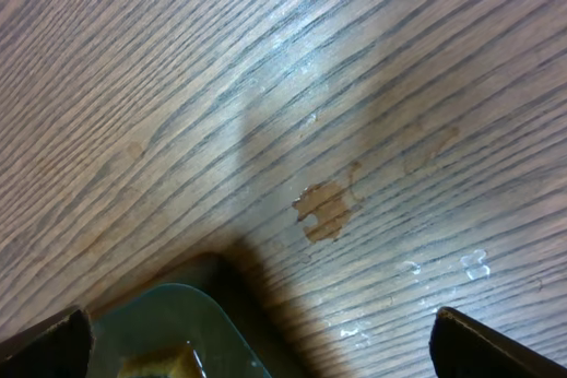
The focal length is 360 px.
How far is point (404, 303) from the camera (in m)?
0.190
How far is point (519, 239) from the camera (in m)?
0.166
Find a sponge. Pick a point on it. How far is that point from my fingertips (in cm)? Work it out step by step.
Where the fingertips would meet: pixel (259, 325), depth ≈ 9.5 cm
Sponge: pixel (156, 370), depth ≈ 21.5 cm
Ahead = object depth − fingertip depth = 21.5 − 9.5 = 12.0 cm
Right of the fingertips ≈ -6.3 cm
Down from the fingertips ≈ 7.2 cm
Distance = √(ahead² + right² + down²) = √(12.0² + (-6.3)² + 7.2²) = 15.3 cm
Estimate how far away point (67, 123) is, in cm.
19.8
